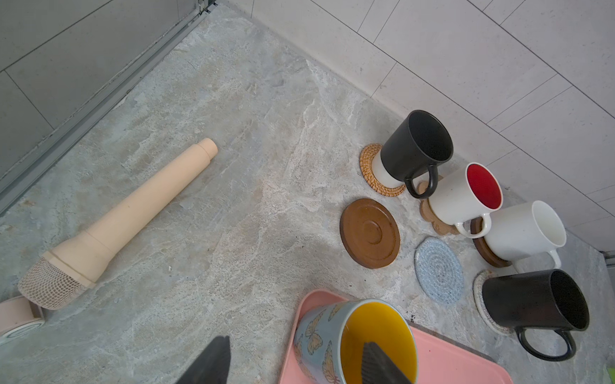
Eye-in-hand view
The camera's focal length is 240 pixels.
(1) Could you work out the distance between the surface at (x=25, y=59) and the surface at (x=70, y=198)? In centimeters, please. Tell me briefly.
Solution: Just about 15.5 centimeters.
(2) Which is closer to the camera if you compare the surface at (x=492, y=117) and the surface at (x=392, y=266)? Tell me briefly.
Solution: Pretty sure it's the surface at (x=392, y=266).
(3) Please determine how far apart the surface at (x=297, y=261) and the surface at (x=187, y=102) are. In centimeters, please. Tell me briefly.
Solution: It comes to 28.3 centimeters.
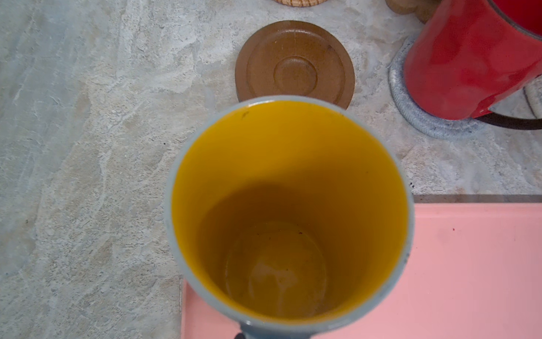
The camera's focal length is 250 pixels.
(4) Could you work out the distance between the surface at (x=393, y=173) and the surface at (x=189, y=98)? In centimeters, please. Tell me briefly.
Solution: Just about 20.5 centimeters.
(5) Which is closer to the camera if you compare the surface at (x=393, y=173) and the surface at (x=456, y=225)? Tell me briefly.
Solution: Pretty sure it's the surface at (x=393, y=173).
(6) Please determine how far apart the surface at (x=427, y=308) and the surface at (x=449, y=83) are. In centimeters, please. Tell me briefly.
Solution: It comes to 16.6 centimeters.
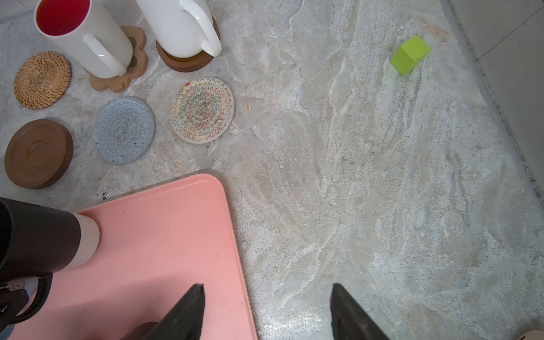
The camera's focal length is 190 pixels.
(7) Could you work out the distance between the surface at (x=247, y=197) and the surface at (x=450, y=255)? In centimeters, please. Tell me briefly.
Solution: Just about 27.7 centimeters.
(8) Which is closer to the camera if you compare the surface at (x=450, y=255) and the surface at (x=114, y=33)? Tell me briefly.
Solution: Pretty sure it's the surface at (x=450, y=255).
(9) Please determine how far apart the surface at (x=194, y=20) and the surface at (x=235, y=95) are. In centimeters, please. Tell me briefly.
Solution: It comes to 10.5 centimeters.
